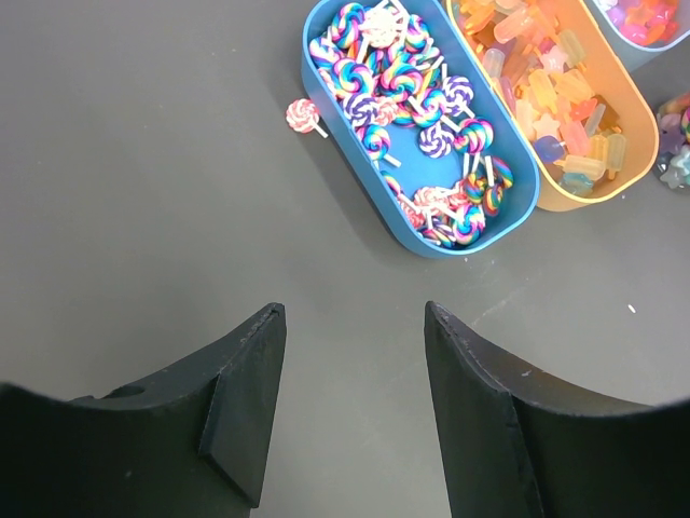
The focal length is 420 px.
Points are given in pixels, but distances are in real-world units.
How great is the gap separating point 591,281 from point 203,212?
0.293 meters

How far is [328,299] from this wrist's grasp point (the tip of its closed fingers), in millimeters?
140

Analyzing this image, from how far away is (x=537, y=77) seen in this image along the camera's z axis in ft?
1.040

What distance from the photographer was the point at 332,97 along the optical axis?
260 mm

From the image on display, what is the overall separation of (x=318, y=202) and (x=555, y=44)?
220mm

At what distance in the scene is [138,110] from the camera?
280mm

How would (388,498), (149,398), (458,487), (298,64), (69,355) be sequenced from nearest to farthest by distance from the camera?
(149,398) < (458,487) < (69,355) < (388,498) < (298,64)

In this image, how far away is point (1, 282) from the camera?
255mm

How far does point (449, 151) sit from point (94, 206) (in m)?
0.244

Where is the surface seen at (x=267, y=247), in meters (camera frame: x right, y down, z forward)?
(-0.056, -0.008, 0.285)

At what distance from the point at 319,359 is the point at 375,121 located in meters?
0.167

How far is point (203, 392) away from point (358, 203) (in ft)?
0.776

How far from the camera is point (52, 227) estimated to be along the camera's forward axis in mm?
263

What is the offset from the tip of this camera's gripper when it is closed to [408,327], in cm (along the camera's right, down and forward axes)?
(3.9, 2.8, 14.7)

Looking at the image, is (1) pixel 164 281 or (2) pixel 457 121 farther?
(2) pixel 457 121

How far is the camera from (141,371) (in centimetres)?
26.3

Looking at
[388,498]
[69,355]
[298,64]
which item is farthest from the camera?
[298,64]

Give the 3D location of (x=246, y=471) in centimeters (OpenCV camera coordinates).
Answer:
(-2.5, 5.0, 9.9)

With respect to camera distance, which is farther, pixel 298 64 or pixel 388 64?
pixel 298 64

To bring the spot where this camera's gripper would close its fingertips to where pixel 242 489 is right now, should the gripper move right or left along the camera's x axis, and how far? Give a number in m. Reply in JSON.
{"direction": "left", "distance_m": 0.026}

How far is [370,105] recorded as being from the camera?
0.268m

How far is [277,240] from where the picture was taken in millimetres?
287

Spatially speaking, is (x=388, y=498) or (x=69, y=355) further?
(x=388, y=498)

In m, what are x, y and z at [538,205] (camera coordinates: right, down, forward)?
(0.140, -0.040, 0.313)

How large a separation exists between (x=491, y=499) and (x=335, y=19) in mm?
283

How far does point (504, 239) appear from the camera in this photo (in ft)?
1.038

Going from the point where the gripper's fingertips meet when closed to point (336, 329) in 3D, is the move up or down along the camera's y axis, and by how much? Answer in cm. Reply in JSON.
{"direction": "down", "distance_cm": 2.8}
